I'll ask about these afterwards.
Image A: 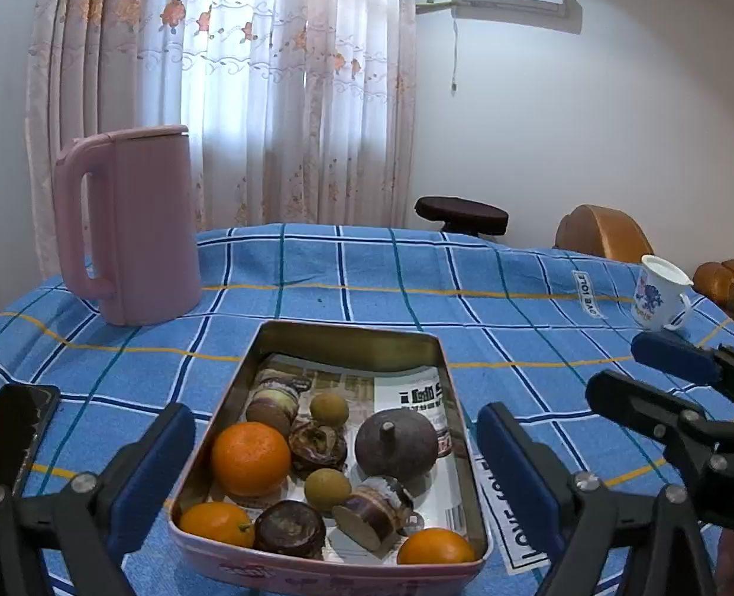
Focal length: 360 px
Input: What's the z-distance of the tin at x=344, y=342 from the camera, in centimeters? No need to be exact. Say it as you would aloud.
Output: thirty centimetres
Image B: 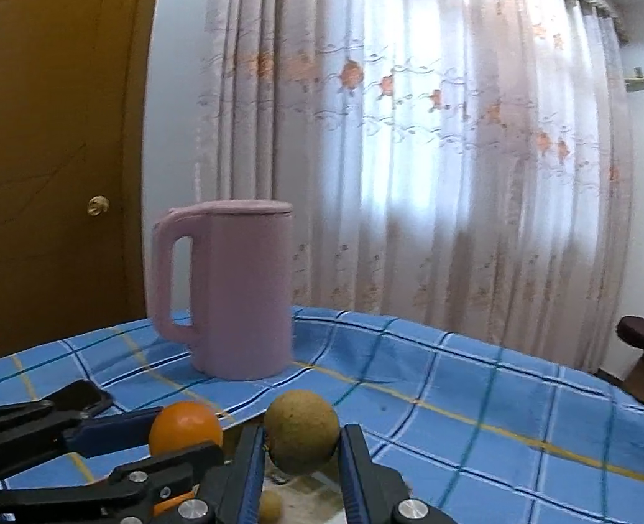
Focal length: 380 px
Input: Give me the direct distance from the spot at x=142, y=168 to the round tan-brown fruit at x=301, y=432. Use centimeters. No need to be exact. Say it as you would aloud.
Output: one hundred ten centimetres
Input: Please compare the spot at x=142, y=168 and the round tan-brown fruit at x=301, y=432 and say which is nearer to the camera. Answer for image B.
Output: the round tan-brown fruit at x=301, y=432
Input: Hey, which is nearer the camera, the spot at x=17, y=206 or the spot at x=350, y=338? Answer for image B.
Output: the spot at x=350, y=338
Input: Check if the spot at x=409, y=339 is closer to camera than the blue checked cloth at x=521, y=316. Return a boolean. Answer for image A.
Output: true
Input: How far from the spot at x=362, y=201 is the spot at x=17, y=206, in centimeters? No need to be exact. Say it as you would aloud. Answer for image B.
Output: one hundred three centimetres
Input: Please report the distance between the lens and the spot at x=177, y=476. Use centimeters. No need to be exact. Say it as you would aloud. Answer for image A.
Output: nine centimetres
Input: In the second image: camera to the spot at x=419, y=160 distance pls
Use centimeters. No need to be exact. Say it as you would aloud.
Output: one hundred twenty-seven centimetres
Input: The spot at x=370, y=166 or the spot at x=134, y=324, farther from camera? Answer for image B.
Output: the spot at x=370, y=166
